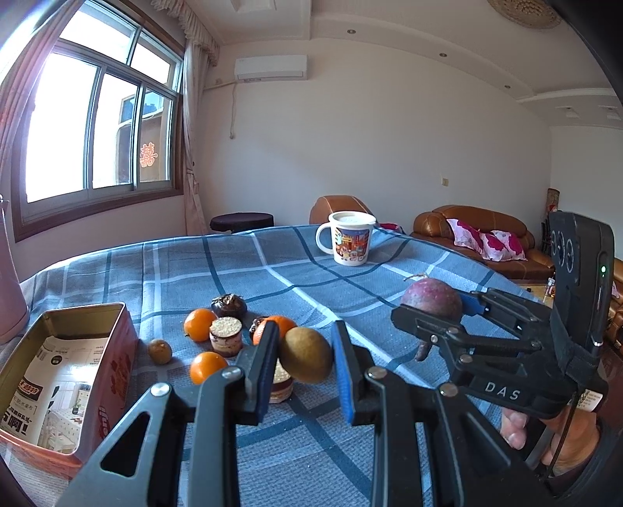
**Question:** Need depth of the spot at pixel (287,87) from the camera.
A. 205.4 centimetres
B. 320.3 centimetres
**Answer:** A

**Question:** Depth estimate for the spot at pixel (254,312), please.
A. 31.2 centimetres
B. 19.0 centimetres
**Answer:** A

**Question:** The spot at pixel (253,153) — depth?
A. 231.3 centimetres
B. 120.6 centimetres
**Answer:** A

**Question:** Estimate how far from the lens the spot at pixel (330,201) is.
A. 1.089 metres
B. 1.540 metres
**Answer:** B

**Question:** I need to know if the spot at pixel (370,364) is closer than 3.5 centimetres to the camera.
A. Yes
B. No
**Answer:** B

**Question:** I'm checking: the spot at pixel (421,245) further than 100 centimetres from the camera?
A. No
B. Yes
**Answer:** A

